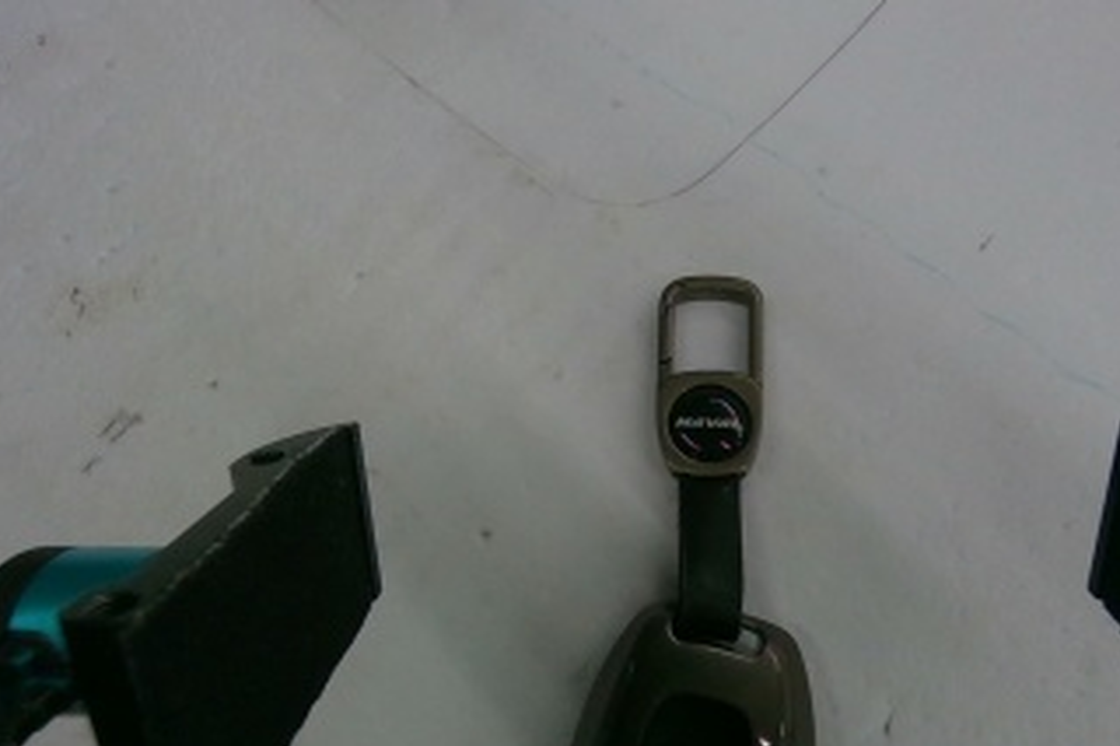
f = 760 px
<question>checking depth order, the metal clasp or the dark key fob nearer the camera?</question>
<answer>the dark key fob</answer>
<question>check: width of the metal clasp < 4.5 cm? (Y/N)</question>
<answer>Y</answer>
